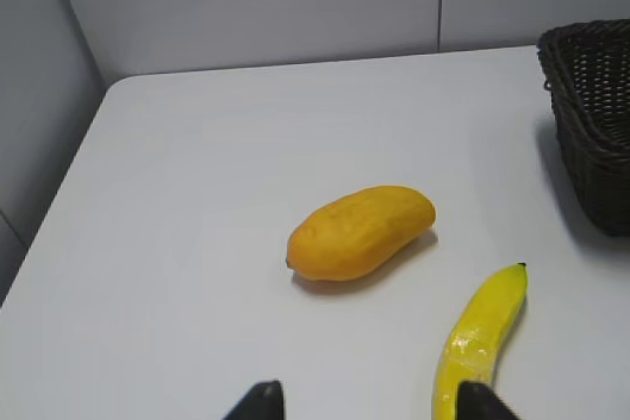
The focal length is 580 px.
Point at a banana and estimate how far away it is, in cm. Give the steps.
Pixel: (476, 348)
Edges: (440, 357), (494, 379)
Apparent span = sqrt((494 - 440)^2 + (379 - 357)^2) = 58 px
Physical span: about 3.5 cm
Distance from the camera = focal length * physical span / apparent span = 580 * 3.5 / 58 = 35.0 cm
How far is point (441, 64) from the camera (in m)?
0.642
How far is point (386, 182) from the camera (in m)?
0.515
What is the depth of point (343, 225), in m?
0.400
